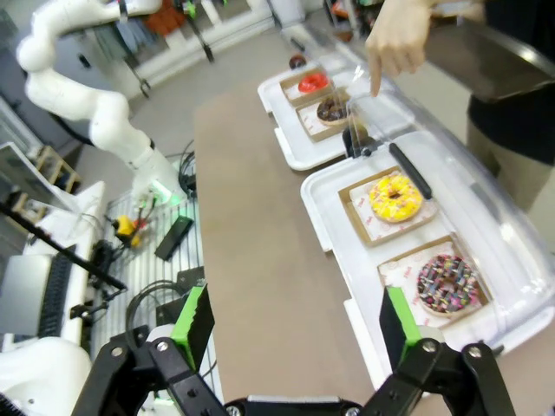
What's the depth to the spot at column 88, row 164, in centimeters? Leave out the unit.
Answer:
336.0
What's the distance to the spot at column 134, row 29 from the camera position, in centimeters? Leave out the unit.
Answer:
305.7
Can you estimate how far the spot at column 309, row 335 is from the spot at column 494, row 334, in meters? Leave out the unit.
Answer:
0.286
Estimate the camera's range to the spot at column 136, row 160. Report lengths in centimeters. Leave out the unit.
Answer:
90.2
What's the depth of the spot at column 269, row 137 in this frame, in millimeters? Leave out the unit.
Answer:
808
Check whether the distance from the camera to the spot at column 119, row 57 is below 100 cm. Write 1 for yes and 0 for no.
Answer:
0
